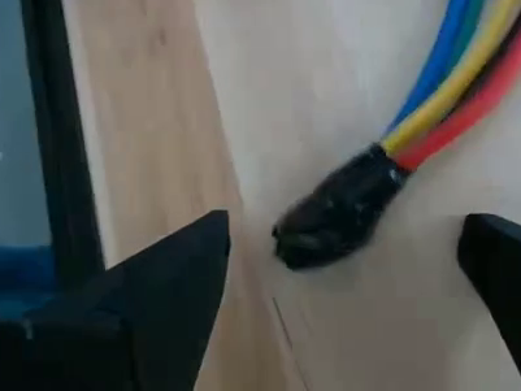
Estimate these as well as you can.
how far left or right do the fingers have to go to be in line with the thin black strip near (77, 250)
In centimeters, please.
Looks like 8.5 cm to the left.
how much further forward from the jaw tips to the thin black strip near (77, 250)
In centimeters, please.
About 1.7 cm.
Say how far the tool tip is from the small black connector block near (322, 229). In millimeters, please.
About 11 mm from the small black connector block near (322, 229).
